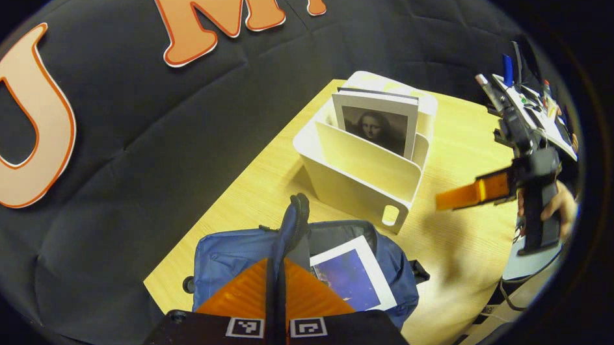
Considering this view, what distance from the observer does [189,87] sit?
12.53 inches

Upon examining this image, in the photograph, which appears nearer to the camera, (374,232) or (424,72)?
(374,232)

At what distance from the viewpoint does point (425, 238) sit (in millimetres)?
374

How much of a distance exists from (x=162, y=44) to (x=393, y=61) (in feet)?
3.639

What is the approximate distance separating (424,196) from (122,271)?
779 millimetres

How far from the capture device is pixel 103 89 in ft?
0.572

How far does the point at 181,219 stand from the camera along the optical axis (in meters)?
0.451

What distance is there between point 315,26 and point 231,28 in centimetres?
39.6

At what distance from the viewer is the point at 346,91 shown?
35.2cm

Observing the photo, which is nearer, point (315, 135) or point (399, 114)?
point (399, 114)

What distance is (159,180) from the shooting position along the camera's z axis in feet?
1.145

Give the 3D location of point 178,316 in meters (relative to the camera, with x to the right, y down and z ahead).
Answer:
(-0.047, 0.066, 0.051)

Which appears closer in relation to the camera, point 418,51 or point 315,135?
point 315,135

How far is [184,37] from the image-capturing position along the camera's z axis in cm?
24.5

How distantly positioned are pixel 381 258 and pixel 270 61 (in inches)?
22.70

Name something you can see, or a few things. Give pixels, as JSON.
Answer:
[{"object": "bookshelf", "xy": [360, 177]}]

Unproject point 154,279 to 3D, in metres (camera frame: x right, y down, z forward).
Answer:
(-0.416, 0.355, 0.397)

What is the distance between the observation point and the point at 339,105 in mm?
372
